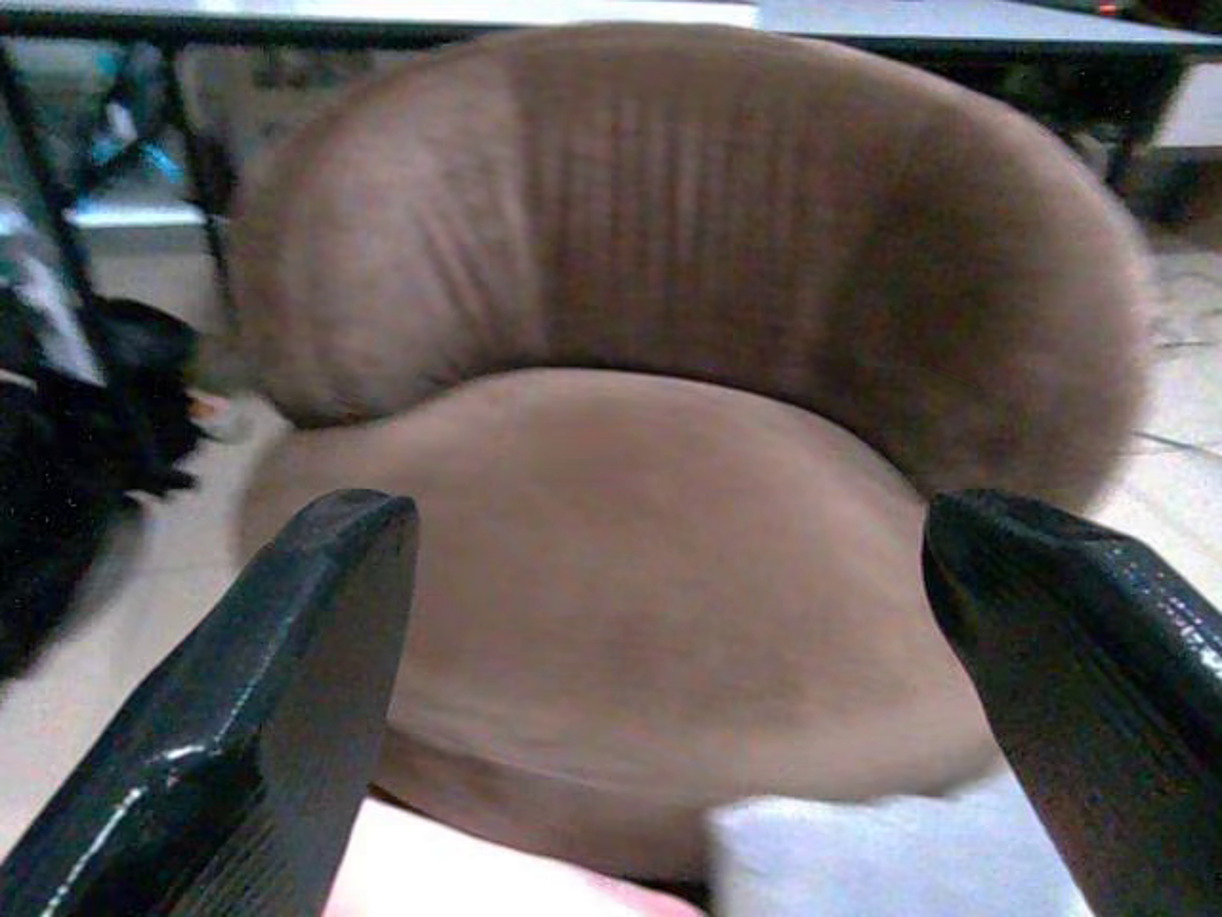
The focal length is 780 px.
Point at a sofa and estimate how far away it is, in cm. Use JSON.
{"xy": [650, 516], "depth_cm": 65.0}
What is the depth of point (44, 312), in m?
1.203
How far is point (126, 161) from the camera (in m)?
1.170
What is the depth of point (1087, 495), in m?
0.633
